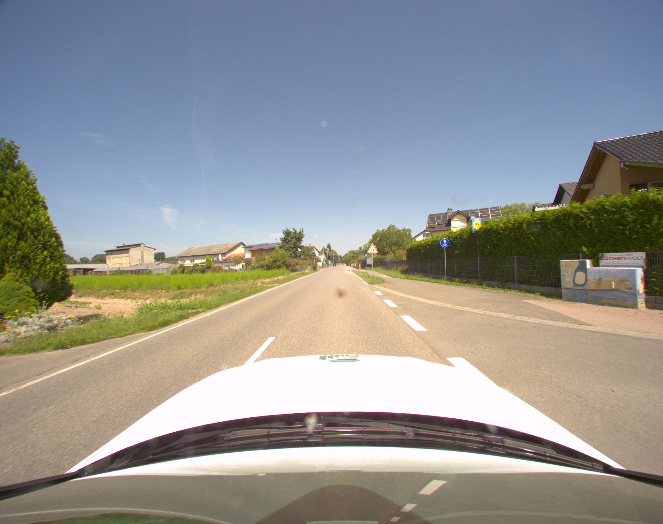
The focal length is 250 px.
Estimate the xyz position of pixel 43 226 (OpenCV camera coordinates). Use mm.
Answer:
(-9499, -1086, 8047)

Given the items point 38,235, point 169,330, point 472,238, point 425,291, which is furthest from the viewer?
point 472,238

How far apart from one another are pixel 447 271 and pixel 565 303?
30.0ft

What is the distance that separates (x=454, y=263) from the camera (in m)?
16.3

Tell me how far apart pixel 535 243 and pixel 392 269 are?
81.0ft

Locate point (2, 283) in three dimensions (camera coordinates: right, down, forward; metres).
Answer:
(-9.26, 0.62, 6.88)

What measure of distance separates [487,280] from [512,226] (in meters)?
3.27

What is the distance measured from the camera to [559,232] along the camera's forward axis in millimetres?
9126

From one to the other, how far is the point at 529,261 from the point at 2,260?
17.8 metres

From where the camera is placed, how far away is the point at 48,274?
25.8 feet

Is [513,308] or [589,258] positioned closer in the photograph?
[513,308]

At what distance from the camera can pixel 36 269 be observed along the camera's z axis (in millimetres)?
7604

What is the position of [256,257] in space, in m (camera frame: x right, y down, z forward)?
(-19.88, -0.79, 62.02)

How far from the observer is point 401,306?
27.8 ft

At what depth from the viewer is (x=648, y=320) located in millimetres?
5844

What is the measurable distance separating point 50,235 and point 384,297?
12.0m

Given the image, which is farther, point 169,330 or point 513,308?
point 513,308

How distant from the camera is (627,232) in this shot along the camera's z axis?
24.2ft

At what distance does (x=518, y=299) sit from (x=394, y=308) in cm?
483

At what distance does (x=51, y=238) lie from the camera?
815cm

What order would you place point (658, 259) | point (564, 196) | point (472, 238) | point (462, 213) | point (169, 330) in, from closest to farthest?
point (169, 330) < point (658, 259) < point (472, 238) < point (564, 196) < point (462, 213)

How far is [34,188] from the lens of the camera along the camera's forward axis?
8.22m

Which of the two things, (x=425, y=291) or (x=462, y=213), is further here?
(x=462, y=213)
